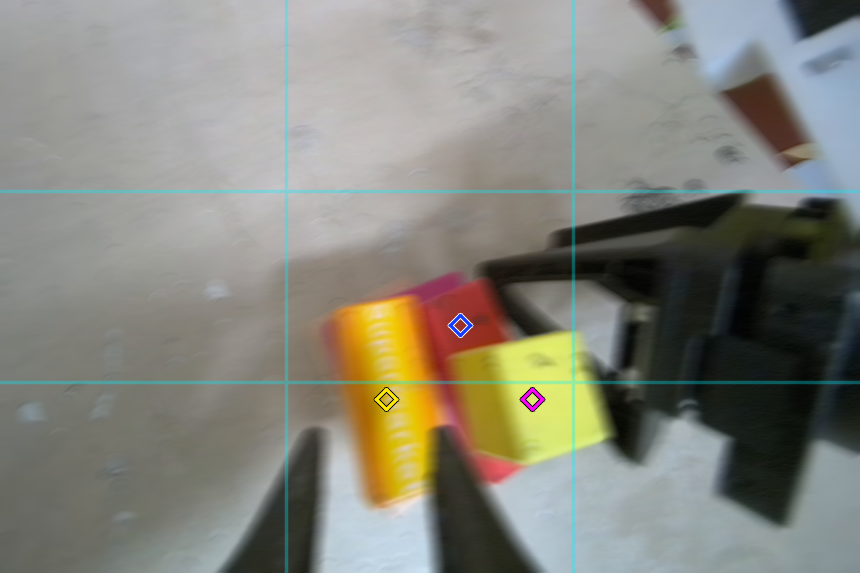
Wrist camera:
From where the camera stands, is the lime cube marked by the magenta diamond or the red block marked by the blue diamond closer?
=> lime cube
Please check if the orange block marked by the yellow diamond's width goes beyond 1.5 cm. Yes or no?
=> yes
